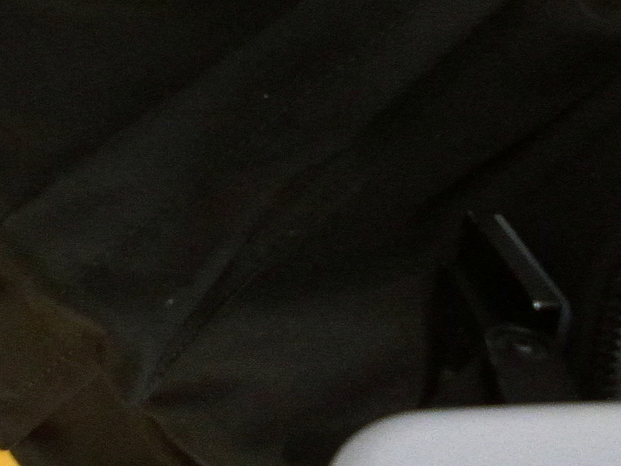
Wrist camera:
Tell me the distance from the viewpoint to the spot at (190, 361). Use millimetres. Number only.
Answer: 181
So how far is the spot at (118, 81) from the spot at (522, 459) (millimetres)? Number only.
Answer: 181
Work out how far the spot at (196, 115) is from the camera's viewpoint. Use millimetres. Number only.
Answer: 206
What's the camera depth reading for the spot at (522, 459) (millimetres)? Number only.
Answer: 79
